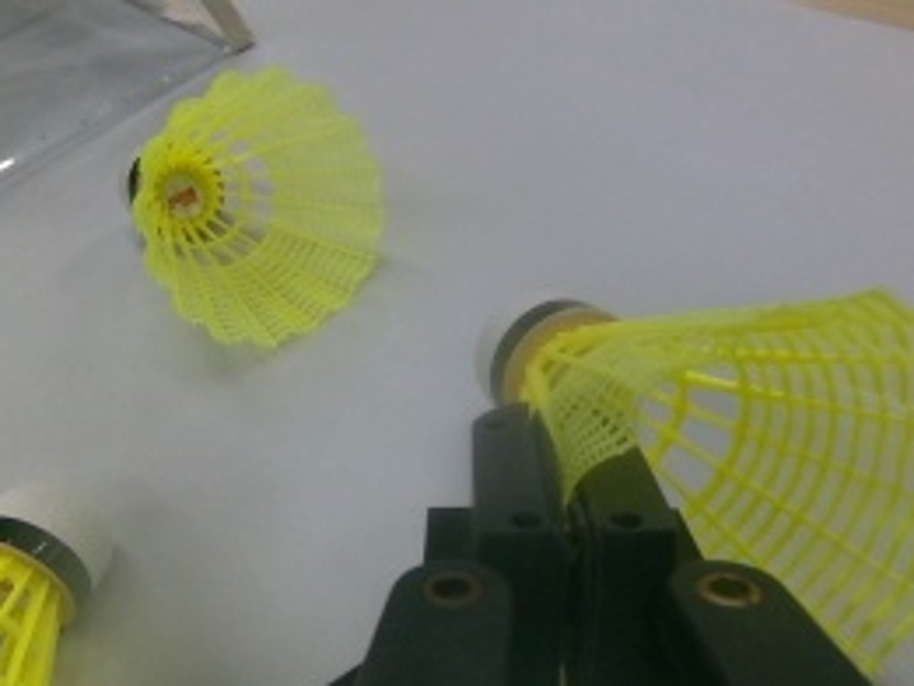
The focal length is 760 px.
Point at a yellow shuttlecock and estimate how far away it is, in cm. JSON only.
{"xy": [257, 201], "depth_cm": 22.0}
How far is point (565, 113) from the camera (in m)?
0.249
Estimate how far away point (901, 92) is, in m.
0.235
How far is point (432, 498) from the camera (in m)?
0.166
